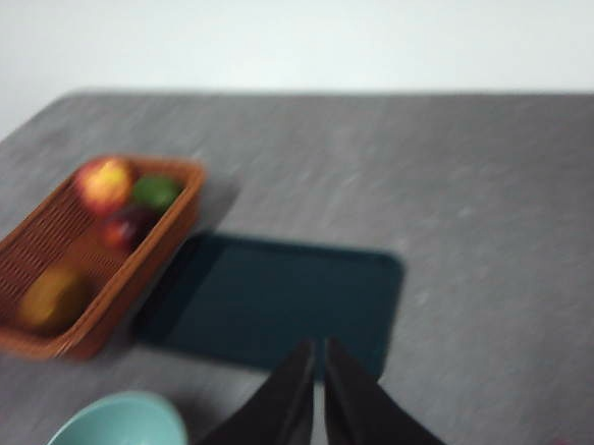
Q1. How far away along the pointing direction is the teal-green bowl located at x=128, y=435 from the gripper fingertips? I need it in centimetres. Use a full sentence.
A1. To be level with the teal-green bowl located at x=128, y=435, the gripper must still advance 19.7 cm.

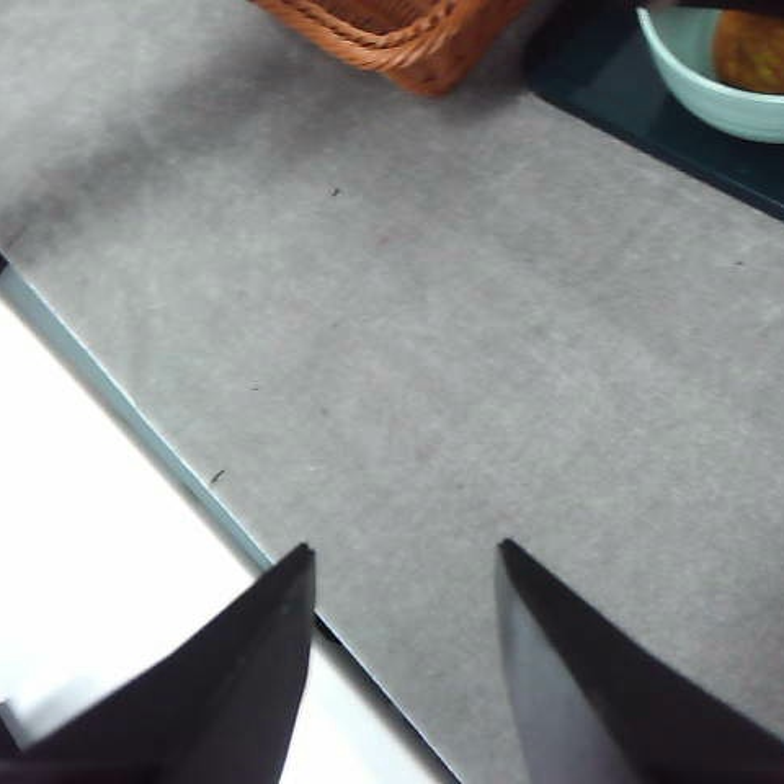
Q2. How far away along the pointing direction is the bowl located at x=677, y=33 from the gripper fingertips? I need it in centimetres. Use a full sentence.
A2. To be level with the bowl located at x=677, y=33, the gripper must still advance 24.0 cm.

